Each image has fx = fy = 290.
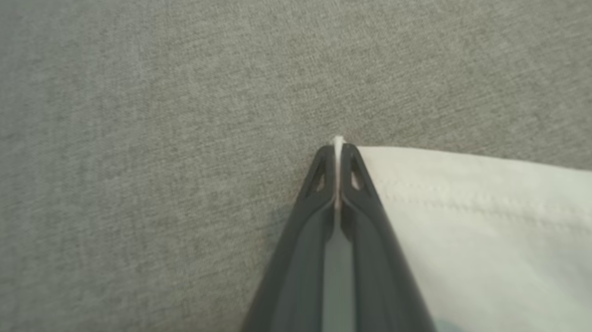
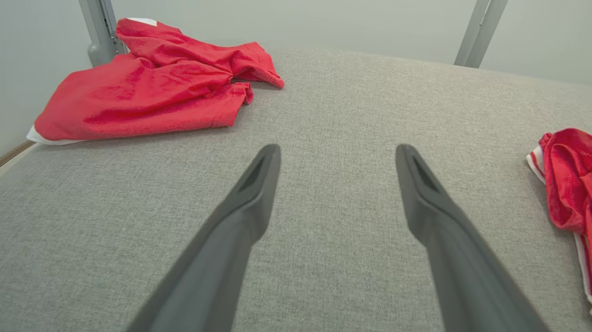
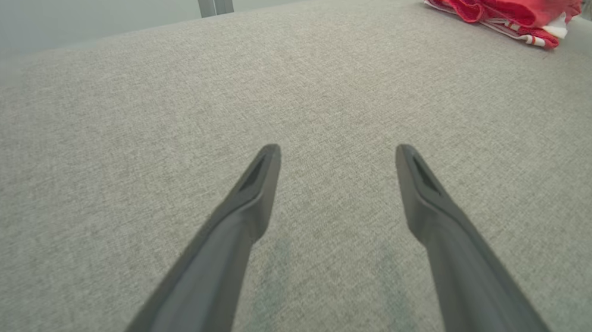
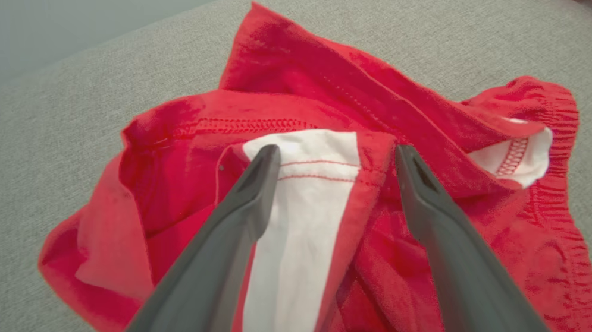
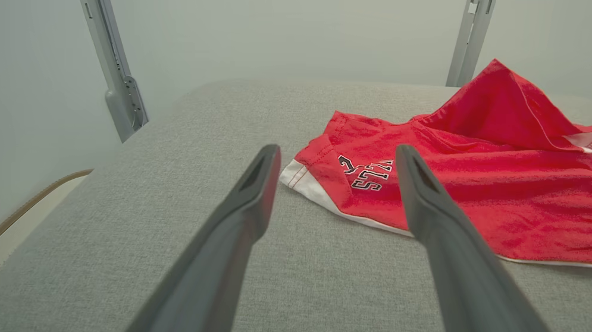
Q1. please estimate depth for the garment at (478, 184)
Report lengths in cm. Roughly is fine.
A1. About 24 centimeters

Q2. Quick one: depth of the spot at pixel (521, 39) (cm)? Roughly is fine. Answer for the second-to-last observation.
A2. About 21 centimeters

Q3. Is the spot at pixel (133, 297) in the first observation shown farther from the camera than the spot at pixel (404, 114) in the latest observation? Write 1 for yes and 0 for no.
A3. 0

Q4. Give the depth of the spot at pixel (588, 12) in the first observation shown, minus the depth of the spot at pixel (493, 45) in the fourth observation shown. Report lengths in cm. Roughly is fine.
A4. -12 centimeters

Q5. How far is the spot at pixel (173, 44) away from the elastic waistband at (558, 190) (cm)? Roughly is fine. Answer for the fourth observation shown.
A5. About 31 centimeters

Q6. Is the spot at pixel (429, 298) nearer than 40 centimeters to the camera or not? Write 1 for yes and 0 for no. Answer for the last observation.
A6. 1

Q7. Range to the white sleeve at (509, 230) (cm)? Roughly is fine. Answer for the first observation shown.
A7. About 8 centimeters

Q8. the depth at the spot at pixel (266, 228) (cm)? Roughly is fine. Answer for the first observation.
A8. About 9 centimeters

